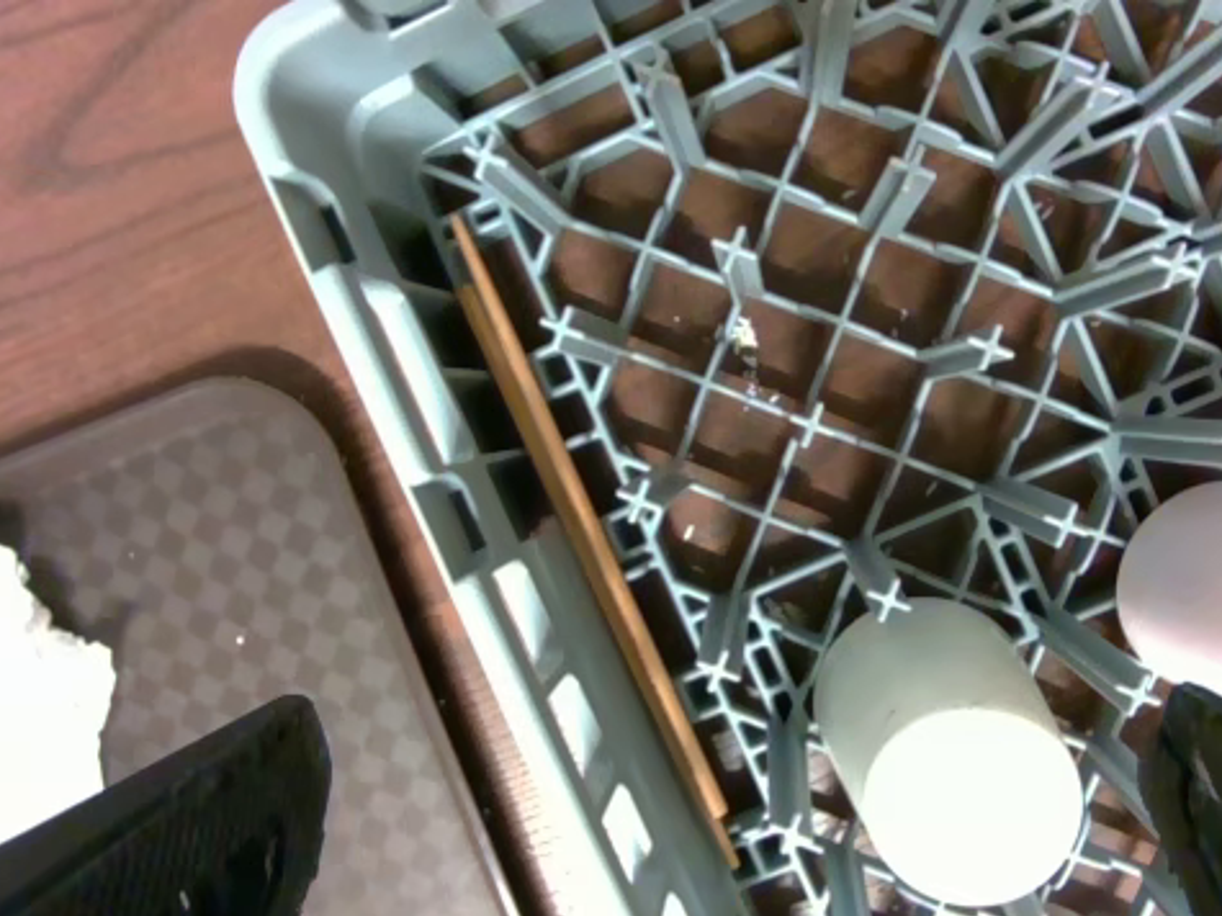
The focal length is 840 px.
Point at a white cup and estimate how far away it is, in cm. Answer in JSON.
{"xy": [932, 716], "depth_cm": 22.1}
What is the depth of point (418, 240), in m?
0.306
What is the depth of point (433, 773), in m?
0.339
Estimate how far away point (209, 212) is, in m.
0.338
